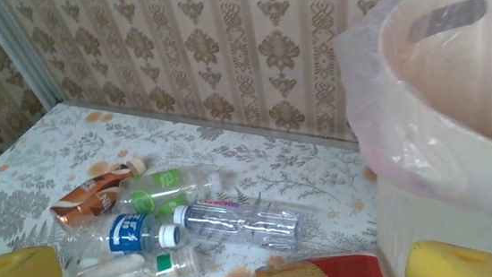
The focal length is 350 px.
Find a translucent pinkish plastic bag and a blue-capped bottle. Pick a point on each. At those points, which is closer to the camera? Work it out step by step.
Translucent pinkish plastic bag: at (426, 62), depth ≈ 34.4 cm
Blue-capped bottle: at (104, 237), depth ≈ 50.9 cm
Compare the depths: 34.4 < 50.9
Closer to the camera: translucent pinkish plastic bag
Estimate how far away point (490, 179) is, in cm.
19.0
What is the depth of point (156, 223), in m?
0.50
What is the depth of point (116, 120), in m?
0.78
